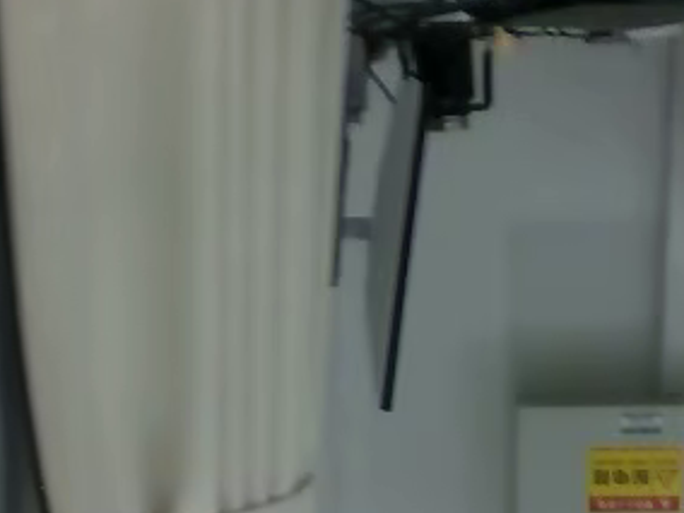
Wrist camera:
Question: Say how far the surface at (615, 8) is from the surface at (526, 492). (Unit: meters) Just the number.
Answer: 1.9

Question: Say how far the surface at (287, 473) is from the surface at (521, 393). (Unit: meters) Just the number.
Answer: 2.7

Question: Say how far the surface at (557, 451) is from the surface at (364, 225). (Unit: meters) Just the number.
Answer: 1.5

